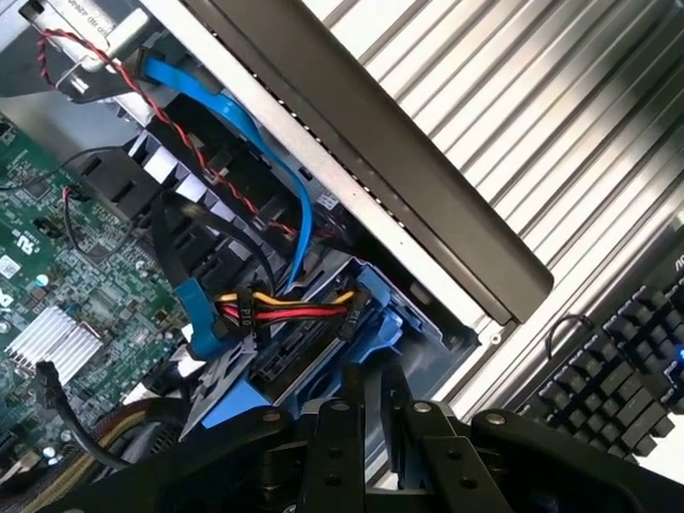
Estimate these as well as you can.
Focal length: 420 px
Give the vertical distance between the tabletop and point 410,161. 0.180m
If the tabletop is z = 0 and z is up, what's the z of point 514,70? 0.000m
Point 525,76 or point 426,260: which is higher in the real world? point 426,260
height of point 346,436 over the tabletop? 0.263m
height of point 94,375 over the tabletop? 0.030m
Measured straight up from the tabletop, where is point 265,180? 0.114m
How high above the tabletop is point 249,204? 0.122m
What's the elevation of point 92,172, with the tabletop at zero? 0.106m
